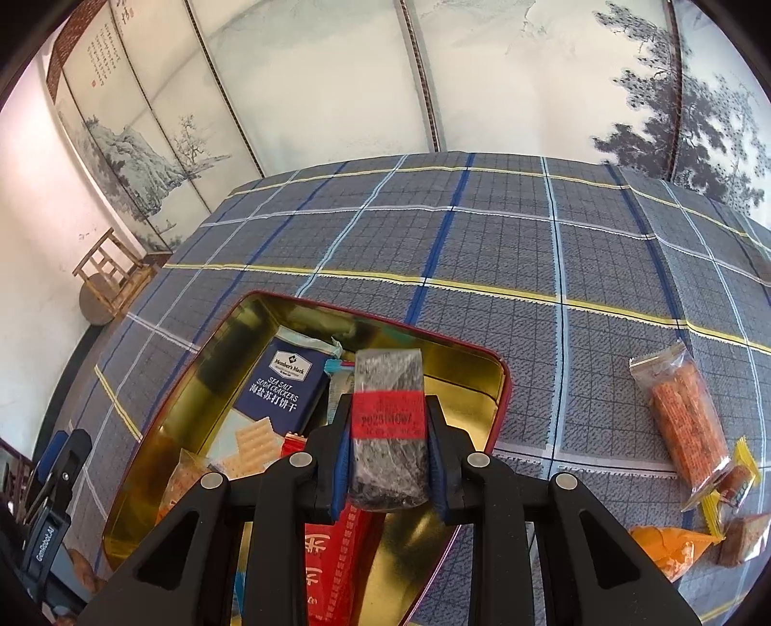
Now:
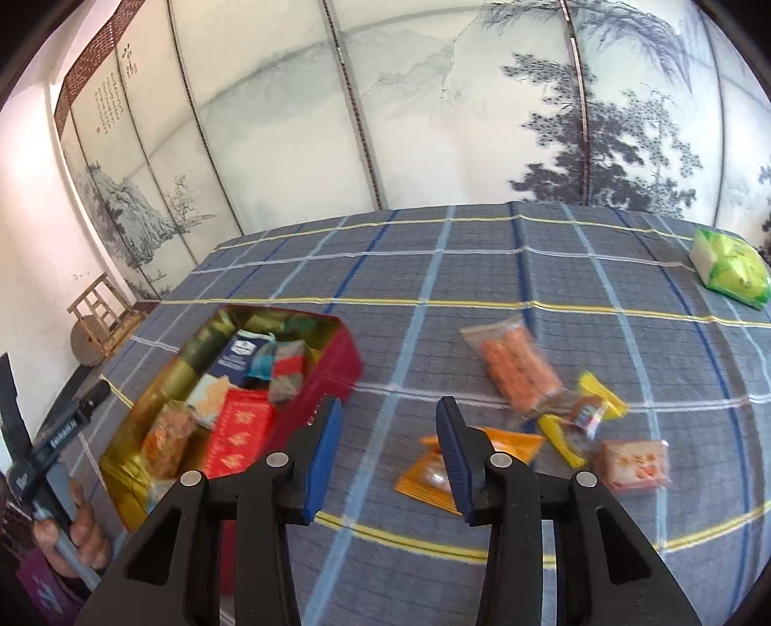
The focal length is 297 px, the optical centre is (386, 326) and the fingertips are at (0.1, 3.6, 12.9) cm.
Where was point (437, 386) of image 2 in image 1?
[604, 449]
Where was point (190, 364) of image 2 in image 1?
[204, 381]
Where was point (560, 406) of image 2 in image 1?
[720, 478]
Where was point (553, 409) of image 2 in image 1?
[716, 483]
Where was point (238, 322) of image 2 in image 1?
[275, 314]
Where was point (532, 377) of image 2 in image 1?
[706, 442]
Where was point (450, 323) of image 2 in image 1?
[605, 342]
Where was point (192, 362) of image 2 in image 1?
[207, 377]
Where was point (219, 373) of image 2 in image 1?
[256, 413]
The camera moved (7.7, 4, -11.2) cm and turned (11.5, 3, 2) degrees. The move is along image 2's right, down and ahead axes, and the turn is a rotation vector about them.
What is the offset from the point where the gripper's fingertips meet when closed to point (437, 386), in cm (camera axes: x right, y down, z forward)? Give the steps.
Same point in image 1: (604, 449)
Lens distortion: too large to triangulate
Depth ≈ 22.1 cm
Right of the camera ≈ 3.9 cm
Down from the camera ≈ 4.6 cm
From the fingertips = (right, down, depth) - fingertips = (3.9, 4.6, 22.1) - (0.1, 3.6, 12.9) = (3.8, 1.0, 9.2) cm
Between the fingers? no
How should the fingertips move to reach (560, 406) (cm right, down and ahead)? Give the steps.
Same point in image 1: (720, 478)
Lens distortion: too large to triangulate
Depth ≈ 16.4 cm
Right of the camera ≈ 11.2 cm
Down from the camera ≈ 5.2 cm
From the fingertips = (right, down, depth) - fingertips = (11.2, 5.2, 16.4) - (0.1, 3.6, 12.9) = (11.1, 1.6, 3.5) cm
Between the fingers? no
